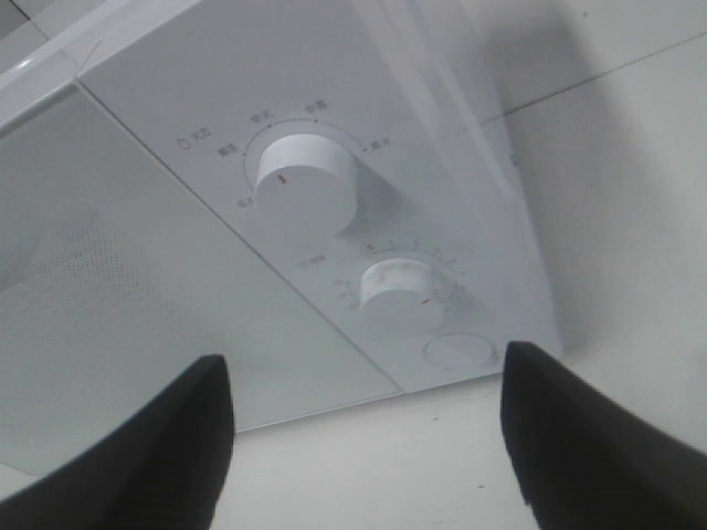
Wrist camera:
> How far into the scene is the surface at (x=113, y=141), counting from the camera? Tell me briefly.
Close to 0.196 meters.
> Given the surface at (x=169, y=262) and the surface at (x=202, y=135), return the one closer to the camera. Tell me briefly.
The surface at (x=202, y=135) is nearer.
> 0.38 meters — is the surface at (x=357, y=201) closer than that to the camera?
Yep.
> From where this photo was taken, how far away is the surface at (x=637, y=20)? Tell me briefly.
Close to 0.440 meters.
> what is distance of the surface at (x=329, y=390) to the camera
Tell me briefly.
Close to 0.313 meters.
